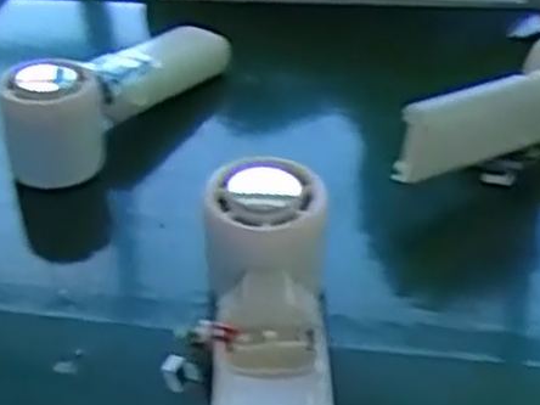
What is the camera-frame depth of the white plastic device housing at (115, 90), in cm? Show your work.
Edge pixels: (0, 116), (229, 63)
Actual size across the line of sight ~ 13.7 cm
Size in pixels = sqrt((229 - 0)**2 + (116 - 63)**2) = 235 px
Focal length ~ 920 px
Depth = focal length * actual size / size in pixels = 920 * 13.7 / 235 = 53.6 cm
